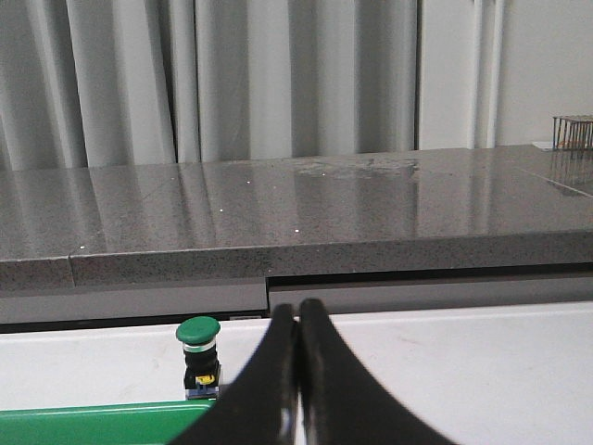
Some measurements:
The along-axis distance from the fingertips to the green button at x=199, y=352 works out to 230 mm.
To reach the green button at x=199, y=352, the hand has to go left.
